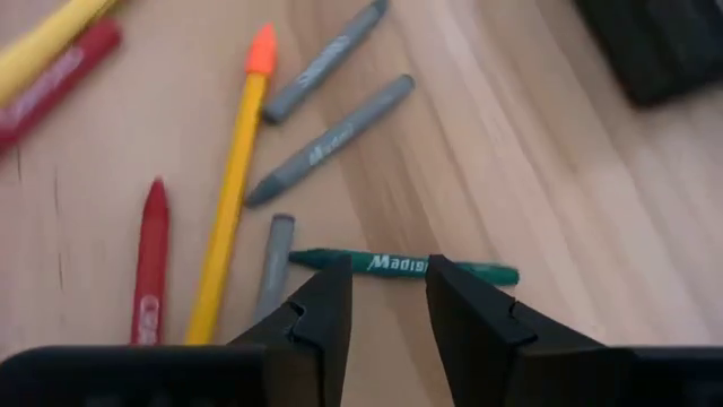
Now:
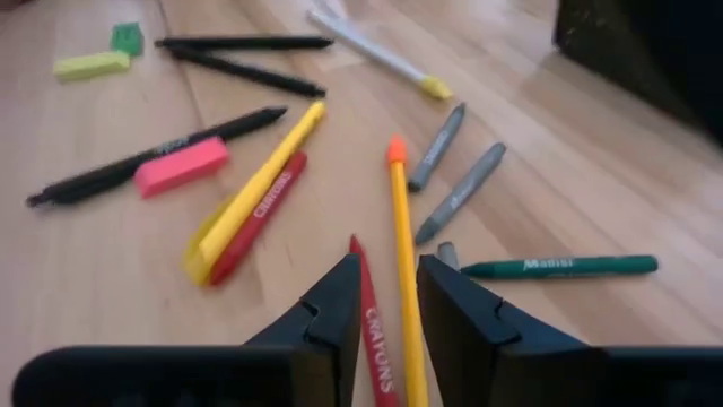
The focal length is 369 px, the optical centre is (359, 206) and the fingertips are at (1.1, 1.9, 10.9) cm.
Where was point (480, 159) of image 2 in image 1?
[376, 93]
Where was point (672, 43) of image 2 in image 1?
out of view
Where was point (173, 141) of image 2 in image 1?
out of view
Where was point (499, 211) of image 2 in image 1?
[373, 177]
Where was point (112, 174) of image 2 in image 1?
out of view
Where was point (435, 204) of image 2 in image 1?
[292, 149]
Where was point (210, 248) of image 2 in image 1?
out of view
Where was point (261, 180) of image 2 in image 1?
[27, 55]
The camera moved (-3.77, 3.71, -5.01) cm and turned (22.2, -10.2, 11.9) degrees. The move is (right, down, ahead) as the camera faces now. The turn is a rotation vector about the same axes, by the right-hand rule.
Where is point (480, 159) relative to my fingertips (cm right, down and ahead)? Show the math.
In image 1: (376, 93)
Lens distortion: small
Corrected for the turn = (376, 93) rotated by (-22.2, 10.2, -11.9) degrees = (433, 230)
Parallax in y = 230 - 159 = 71 px
Pixels from centre = 230 - 206 = 24 px
Depth = (focal length × move down - pixels from centre × move ahead) / parallax = (369 × 3.71 - 24 × (-5.01)) / 71 = (1368.99 - (-120.24)) / 71 = 1489.23 / 71 = 21.0 cm
Right of the camera = (x - centre x) × depth / focal length = (480 - 359) × 21.0 / 369 = 6.9 cm
Down from the camera = (y - centre y) × depth / focal length = (159 - 206) × 21.0 / 369 = -2.7 cm
Offset = (right, down, depth) - fingertips = (6.9, -2.7, 21.0) - (1.1, 1.9, 10.9) = (5.8, -4.6, 10.1) cm
Would the fingertips close on that exact spot? no
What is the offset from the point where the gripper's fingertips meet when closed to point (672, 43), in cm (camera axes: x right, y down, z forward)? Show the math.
In image 1: out of view, so can't triangulate
Estimated depth ≈ 22.2 cm
Right of the camera ≈ 19.1 cm
Down from the camera ≈ -9.9 cm
Offset = (right, down, depth) - fingertips = (19.1, -9.9, 22.2) - (1.1, 1.9, 10.9) = (18.0, -11.8, 11.3) cm
Would the fingertips close on that exact spot? no
